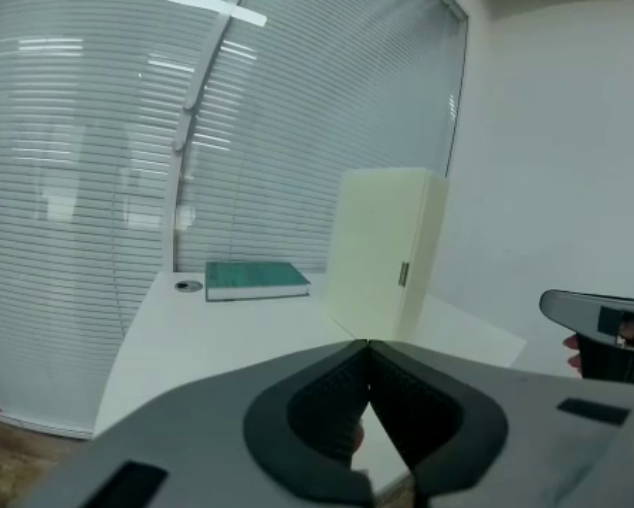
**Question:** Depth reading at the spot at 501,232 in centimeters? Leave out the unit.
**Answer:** 73.0

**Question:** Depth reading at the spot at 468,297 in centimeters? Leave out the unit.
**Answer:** 87.6

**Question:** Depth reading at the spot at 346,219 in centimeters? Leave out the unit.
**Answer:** 42.0

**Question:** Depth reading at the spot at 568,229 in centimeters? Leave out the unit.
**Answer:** 49.1

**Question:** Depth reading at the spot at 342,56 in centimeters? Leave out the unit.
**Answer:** 56.5

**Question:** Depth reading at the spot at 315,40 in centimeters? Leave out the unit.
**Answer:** 51.8

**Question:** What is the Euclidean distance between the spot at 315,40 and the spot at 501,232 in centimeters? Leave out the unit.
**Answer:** 107.3

